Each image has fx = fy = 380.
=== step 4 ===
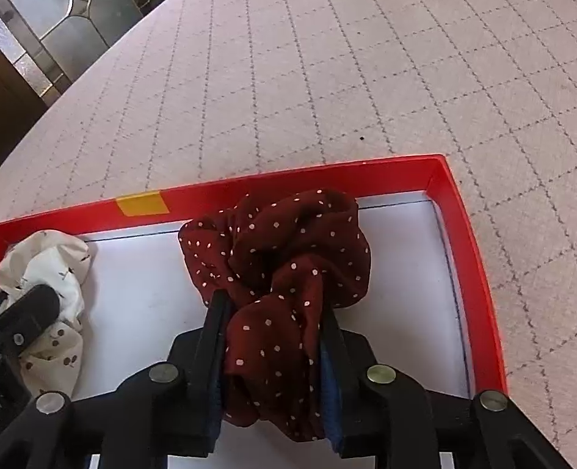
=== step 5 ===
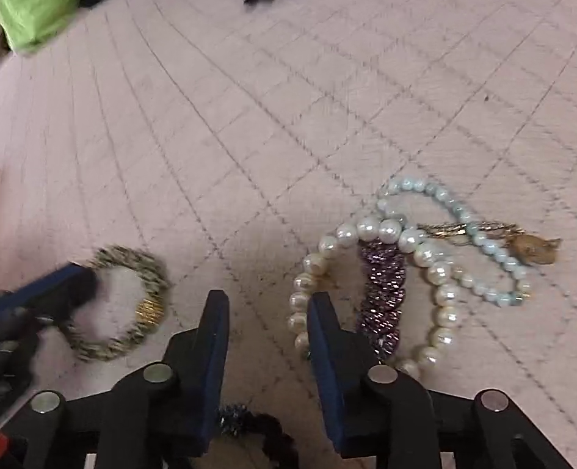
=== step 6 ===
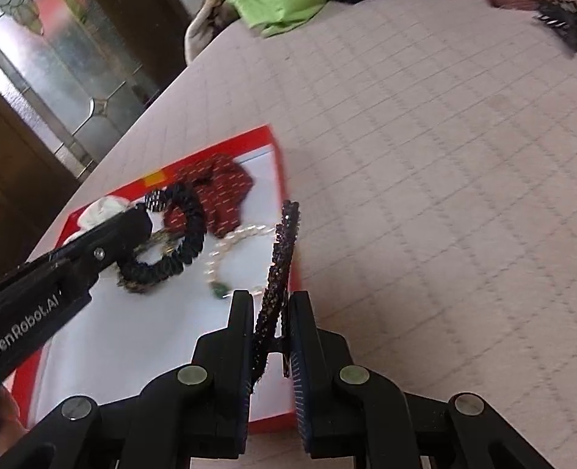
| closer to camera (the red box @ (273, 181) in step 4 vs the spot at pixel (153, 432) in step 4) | spot at pixel (153, 432) in step 4 |
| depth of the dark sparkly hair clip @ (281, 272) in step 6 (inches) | 5 |
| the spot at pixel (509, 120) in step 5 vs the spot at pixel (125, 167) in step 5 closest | spot at pixel (509, 120) in step 5 |
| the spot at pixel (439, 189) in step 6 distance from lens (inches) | 10 |
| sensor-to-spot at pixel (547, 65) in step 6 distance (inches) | 11 |
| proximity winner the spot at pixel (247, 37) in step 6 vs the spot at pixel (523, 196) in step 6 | spot at pixel (523, 196) in step 6 |
